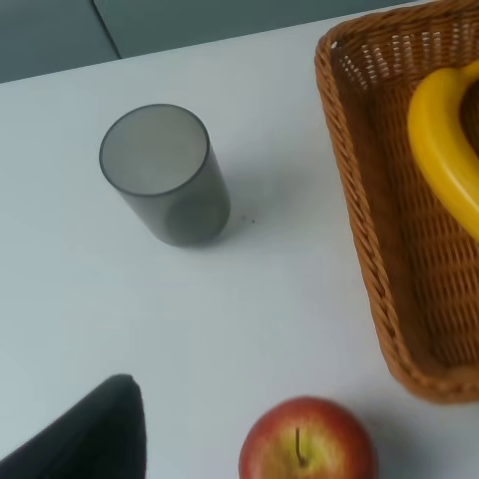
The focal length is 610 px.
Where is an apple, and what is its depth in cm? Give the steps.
Pixel: (308, 441)
Opposite edges: (246, 438), (368, 438)
Size in pixels = 368 − 246 = 122 px
Physical size ≈ 7.1 cm
Depth = focal length × physical size / size in pixels = 610 × 7.1 / 122 = 35.5 cm
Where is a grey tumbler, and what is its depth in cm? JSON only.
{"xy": [166, 175], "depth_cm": 40.2}
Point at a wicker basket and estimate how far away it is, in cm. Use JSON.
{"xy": [355, 200], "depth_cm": 41.7}
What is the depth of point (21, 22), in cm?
58.2
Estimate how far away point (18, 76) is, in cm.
63.2
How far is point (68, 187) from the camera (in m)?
0.508
